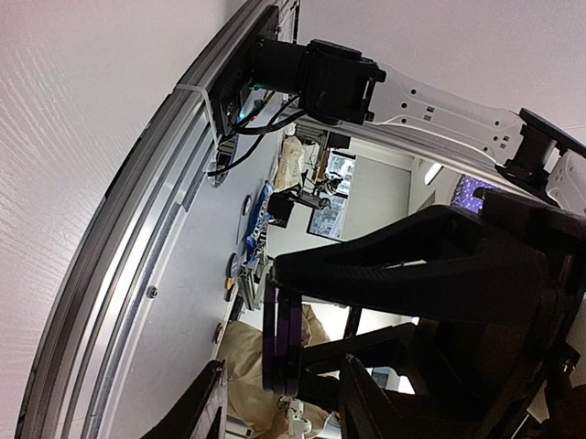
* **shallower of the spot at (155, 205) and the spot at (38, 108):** the spot at (38, 108)
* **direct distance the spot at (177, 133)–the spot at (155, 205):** 0.061 metres
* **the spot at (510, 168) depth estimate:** 0.310 metres
